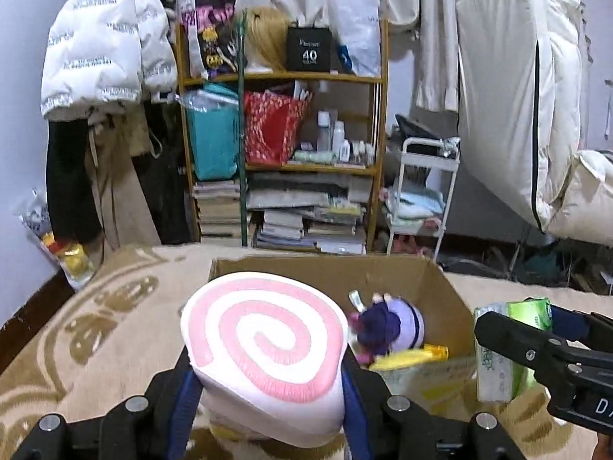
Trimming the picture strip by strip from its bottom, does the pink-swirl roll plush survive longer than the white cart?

No

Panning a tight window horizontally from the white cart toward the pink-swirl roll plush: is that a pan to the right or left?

Left

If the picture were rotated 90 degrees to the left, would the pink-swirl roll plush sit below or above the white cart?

Below

